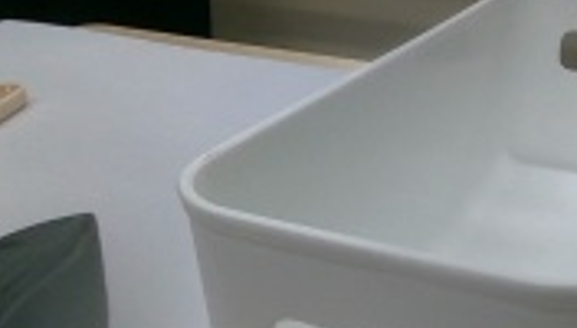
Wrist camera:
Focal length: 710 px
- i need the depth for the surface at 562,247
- 0.299 metres.
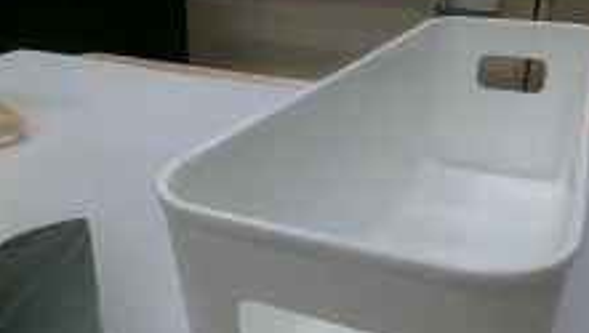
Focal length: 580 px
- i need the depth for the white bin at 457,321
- 0.108 metres.
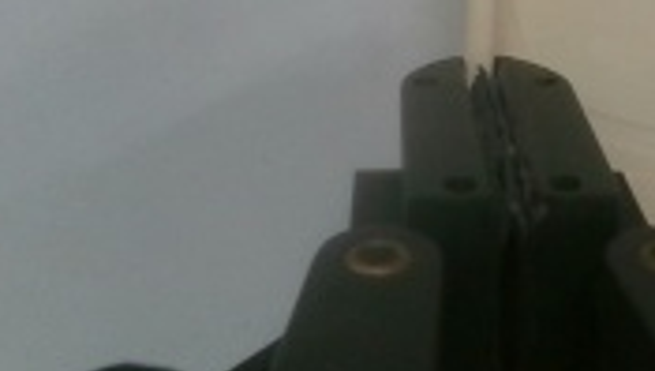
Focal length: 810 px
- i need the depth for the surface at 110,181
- 0.121 metres.
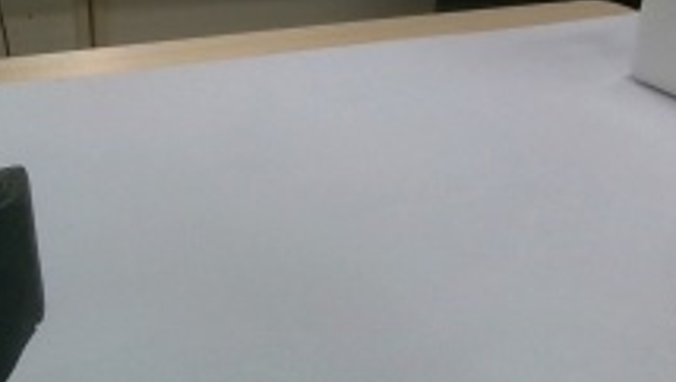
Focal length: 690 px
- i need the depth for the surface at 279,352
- 0.230 metres.
